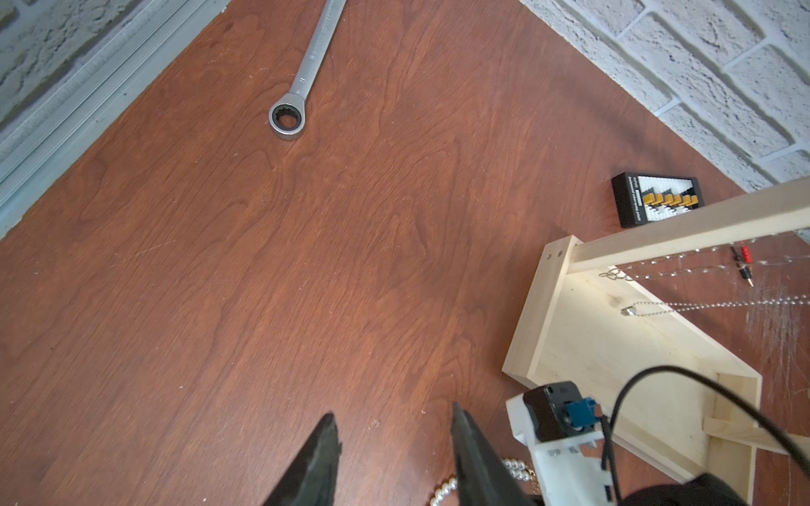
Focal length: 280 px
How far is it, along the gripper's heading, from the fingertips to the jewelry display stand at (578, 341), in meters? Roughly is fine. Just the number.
0.19
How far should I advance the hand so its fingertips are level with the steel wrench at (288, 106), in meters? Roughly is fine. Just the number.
0.25
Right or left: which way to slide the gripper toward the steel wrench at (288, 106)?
left
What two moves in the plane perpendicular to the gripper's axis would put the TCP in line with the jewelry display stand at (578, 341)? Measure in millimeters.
203 to the right; 134 down
